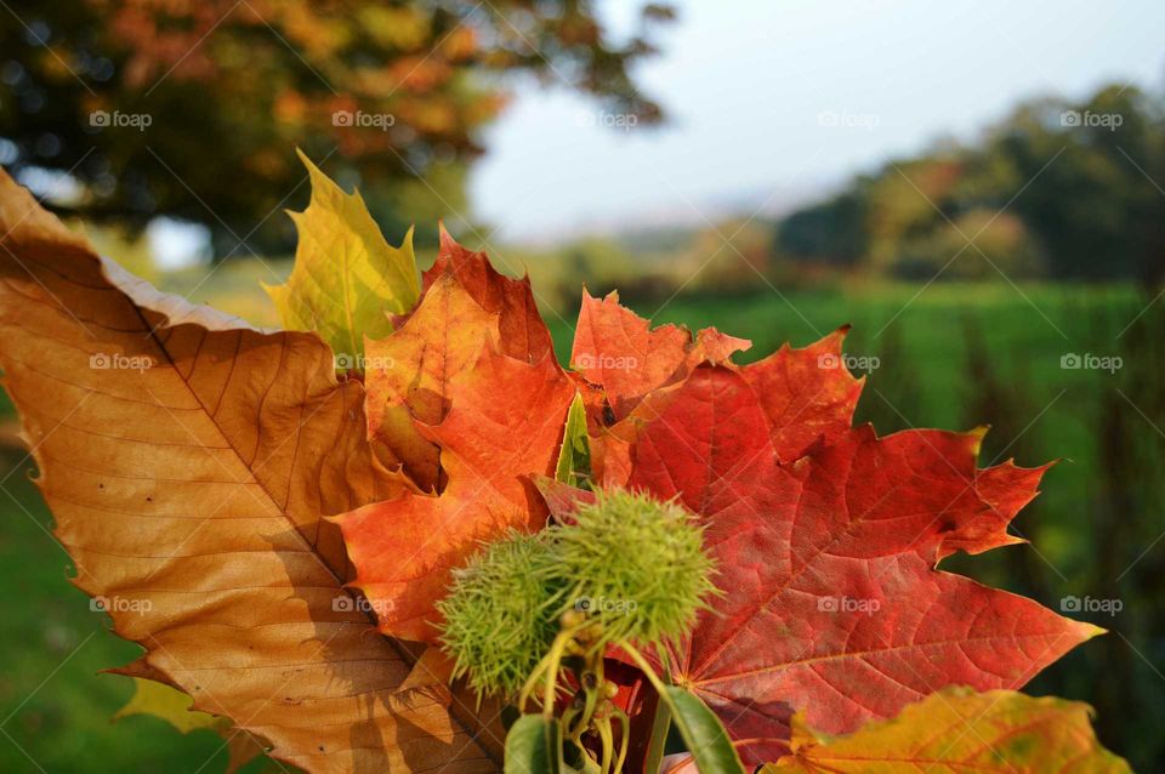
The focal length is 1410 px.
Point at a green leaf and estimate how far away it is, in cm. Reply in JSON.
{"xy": [344, 272], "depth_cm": 40.3}
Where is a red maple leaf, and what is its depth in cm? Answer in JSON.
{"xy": [828, 551], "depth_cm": 35.0}
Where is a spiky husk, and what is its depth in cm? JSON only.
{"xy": [503, 613], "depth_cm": 31.3}
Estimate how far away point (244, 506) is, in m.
0.345
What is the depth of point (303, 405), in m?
0.343
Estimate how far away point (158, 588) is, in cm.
33.8
